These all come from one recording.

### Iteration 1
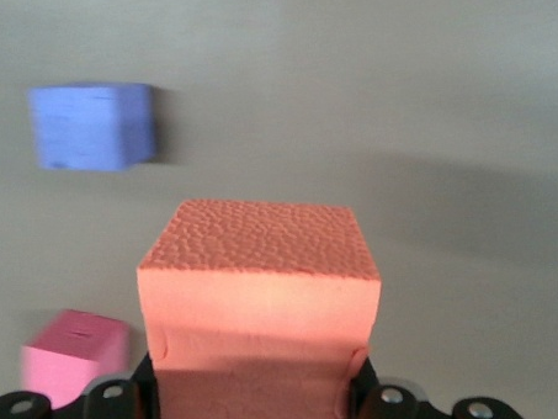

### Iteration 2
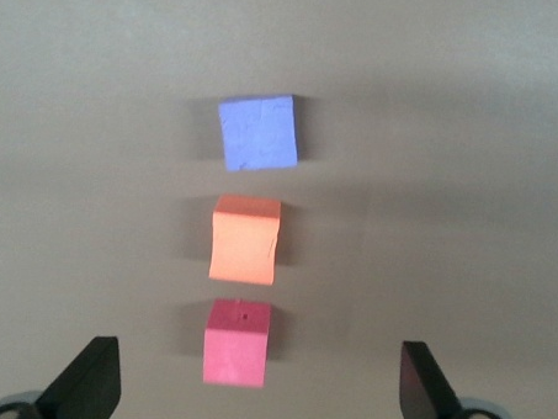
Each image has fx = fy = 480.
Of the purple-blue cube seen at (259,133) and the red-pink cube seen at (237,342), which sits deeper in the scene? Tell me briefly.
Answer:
The red-pink cube.
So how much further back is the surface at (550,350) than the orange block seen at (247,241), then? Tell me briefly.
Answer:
Something like 90 mm.
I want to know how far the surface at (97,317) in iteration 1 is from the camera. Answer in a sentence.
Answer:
The surface at (97,317) in iteration 1 sits about 452 mm away.
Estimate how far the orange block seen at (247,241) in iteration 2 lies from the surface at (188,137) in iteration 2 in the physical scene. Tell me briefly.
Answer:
roughly 118 mm
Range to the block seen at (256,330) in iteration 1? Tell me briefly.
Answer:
Estimated at 117 mm.
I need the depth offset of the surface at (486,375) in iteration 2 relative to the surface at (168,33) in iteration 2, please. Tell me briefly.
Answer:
Just about 101 mm.
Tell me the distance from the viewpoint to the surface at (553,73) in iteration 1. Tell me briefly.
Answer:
333 mm or so.
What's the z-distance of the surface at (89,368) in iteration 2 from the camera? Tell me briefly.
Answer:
131 mm or so.
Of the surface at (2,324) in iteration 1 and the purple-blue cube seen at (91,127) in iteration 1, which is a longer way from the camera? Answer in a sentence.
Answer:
It's the surface at (2,324) in iteration 1.
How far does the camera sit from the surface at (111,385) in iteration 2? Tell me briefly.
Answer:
Estimated at 149 mm.
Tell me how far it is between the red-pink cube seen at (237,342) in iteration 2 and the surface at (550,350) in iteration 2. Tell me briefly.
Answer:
Around 347 mm.
